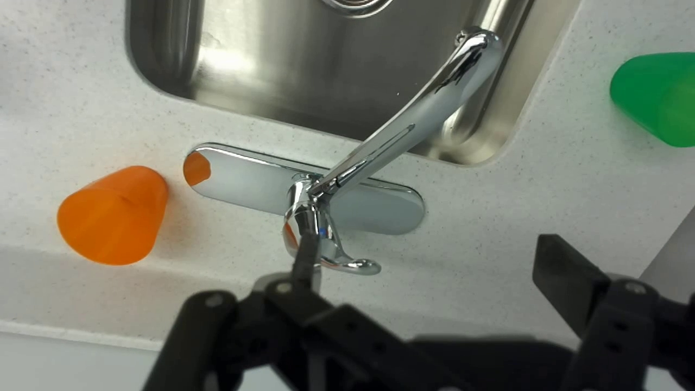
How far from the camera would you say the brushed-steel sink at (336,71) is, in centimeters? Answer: ~52.4 cm
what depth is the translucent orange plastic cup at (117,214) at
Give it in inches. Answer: ~15.8 in
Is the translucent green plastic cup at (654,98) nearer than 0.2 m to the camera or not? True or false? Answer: false
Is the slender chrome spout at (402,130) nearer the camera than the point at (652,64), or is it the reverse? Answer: the slender chrome spout at (402,130)
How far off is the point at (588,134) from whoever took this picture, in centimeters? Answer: ~42.0 cm
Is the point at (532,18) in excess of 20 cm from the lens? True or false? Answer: true
